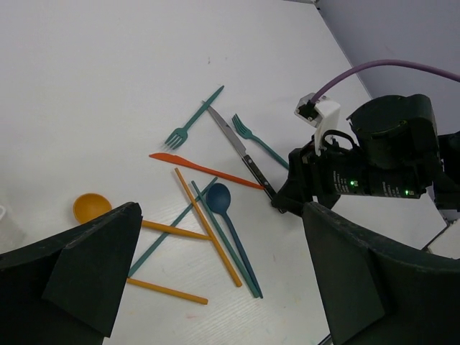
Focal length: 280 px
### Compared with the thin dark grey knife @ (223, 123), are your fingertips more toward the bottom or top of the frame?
bottom

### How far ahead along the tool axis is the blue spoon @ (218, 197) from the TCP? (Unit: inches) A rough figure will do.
6 in

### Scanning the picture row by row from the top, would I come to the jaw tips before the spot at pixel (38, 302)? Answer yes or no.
yes

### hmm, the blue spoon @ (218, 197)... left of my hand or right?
left

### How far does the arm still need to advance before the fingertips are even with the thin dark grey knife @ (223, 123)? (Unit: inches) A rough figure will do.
11 in

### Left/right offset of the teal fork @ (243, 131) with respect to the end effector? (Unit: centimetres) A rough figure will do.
right by 3 cm

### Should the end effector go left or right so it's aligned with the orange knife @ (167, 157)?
left

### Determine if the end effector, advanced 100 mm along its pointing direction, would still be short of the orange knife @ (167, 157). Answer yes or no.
yes

